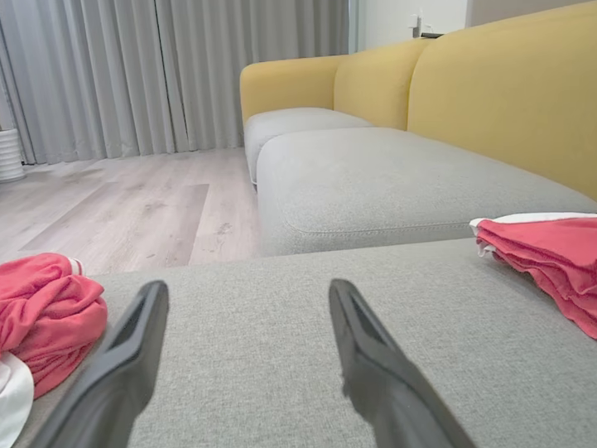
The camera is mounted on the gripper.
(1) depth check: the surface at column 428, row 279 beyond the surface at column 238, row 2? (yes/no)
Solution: no
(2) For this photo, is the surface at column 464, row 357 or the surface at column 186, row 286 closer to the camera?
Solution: the surface at column 464, row 357
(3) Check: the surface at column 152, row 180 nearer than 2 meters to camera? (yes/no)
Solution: no
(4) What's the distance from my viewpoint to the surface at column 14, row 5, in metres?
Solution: approx. 3.12 meters
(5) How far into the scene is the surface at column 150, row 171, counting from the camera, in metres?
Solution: approx. 2.87 meters
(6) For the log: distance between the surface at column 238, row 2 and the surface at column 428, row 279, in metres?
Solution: approx. 3.61 meters
